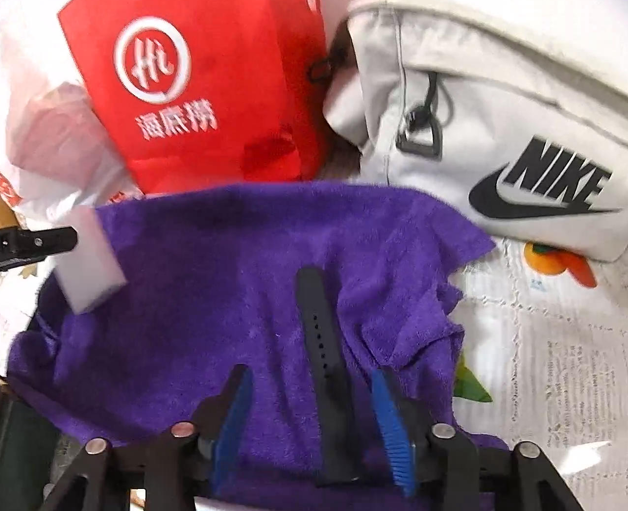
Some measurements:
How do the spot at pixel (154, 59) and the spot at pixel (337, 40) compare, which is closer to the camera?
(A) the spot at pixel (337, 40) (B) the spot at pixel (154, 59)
(B)
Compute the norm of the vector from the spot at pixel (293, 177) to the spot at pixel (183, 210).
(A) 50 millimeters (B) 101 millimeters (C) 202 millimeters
(B)
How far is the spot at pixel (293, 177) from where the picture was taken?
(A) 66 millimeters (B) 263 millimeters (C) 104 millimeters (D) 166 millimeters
(B)
